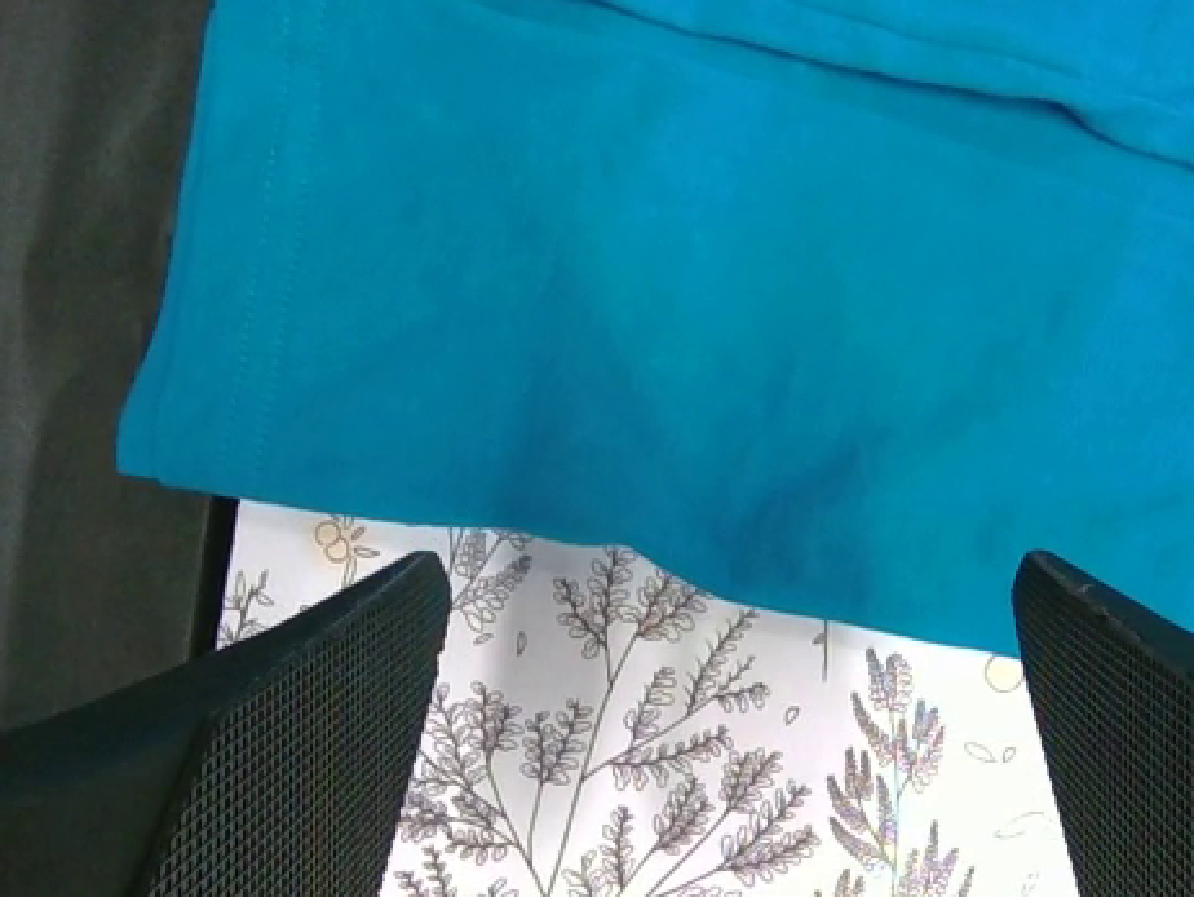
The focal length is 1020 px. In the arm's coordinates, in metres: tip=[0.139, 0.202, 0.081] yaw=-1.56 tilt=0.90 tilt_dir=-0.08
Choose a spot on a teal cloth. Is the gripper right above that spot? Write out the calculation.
Teal cloth: at (836, 213)
Spot straight below the gripper: (696, 545)
Offset right in the picture: about 0.030 m
Offset up in the picture: about 0.071 m
Picture right, in the arm's axes = (cos(yaw), sin(yaw)) = (cos(-1.56), sin(-1.56)) = (0.011, -1.000)
Picture up, in the arm's axes = (-sin(yaw), cos(yaw)) = (1.000, 0.011)
Move = offset right * picture right + offset up * picture up = 0.030 * (0.011, -1.000) + 0.071 * (1.000, 0.011) = (0.071, -0.029) m
Target = tip + move = (0.139, 0.202) + (0.071, -0.029) = (0.210, 0.173) m
Length of the move = sqrt(0.071^2 + (-0.029)^2) = 0.077 m
Lined up (within 0.02 m)? 0.077 >= 0.02, so no
